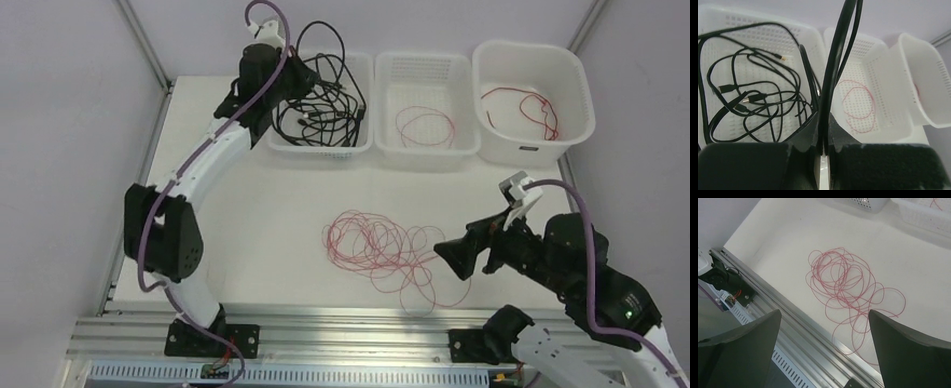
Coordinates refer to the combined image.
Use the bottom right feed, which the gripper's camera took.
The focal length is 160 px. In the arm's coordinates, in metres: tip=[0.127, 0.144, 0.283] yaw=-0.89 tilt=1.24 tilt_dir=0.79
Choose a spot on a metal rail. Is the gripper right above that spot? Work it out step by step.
Metal rail: pixel (788, 328)
Going straight down, the gripper lands at: (861, 334)
Offset right in the image ≈ -0.216 m
Offset up in the image ≈ 0.022 m
Image right, in the arm's axes = (cos(yaw), sin(yaw)) = (cos(-0.89), sin(-0.89)) = (0.629, -0.777)
Image up, in the arm's axes = (-sin(yaw), cos(yaw)) = (0.777, 0.629)
Move = offset right · image right + offset up · image up = -0.216 · (0.629, -0.777) + 0.022 · (0.777, 0.629) = (-0.119, 0.182) m
Target = tip + move = (0.127, 0.144) + (-0.119, 0.182) = (0.008, 0.326) m
Length of the move = √((-0.119)² + 0.182²) = 0.217 m
Lined up (within 0.02 m)? 0.217 ≥ 0.02, so no
